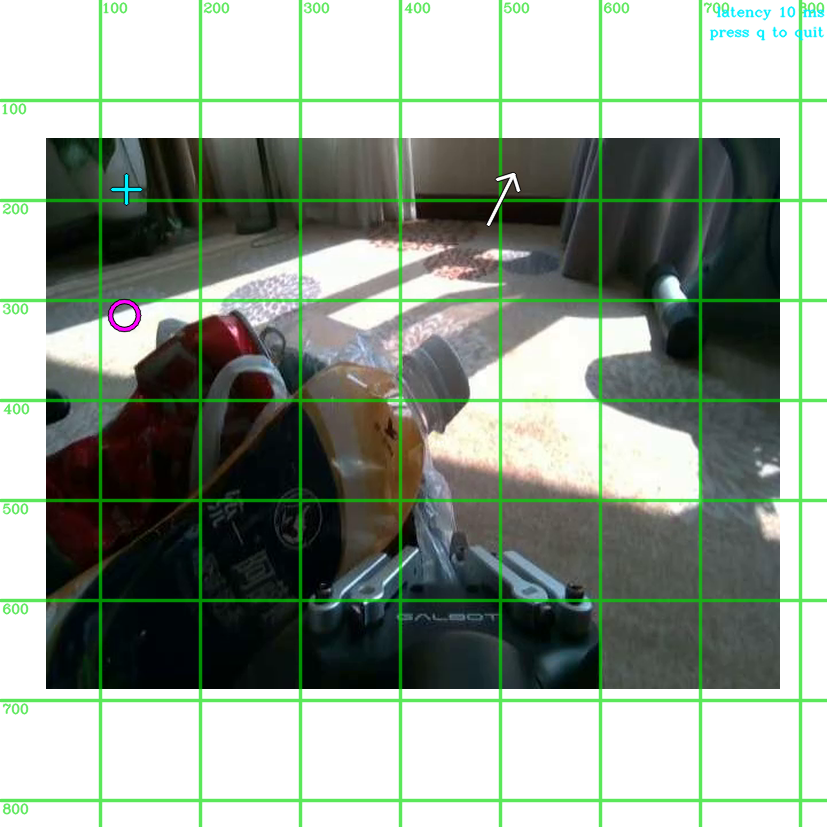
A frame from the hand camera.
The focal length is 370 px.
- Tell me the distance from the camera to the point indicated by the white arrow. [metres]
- It's about 1.77 m away.
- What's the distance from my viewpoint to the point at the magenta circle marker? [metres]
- Close to 1.32 m.
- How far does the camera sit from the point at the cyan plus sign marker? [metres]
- 1.68 m, roughly.
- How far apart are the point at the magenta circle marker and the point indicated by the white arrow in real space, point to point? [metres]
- Around 1.68 m.
